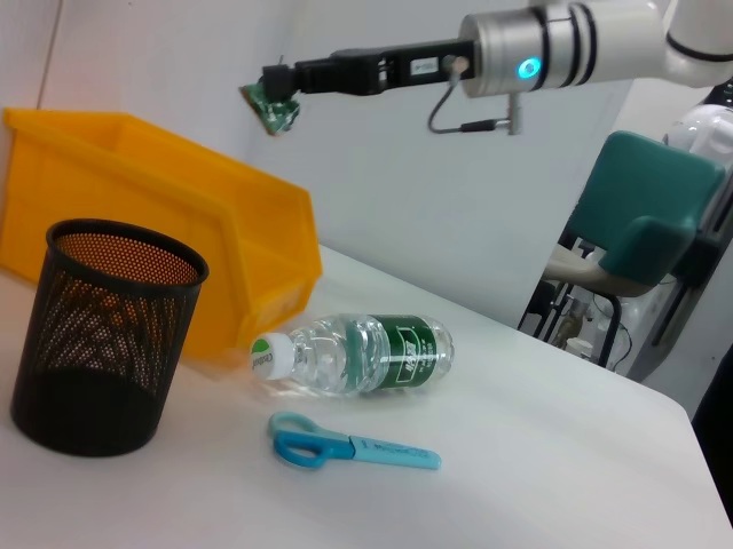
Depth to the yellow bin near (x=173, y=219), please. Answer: The yellow bin near (x=173, y=219) sits about 46.7 centimetres away.
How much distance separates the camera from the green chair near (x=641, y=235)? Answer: 133.1 centimetres.
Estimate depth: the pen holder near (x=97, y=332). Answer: Maybe 34.7 centimetres.
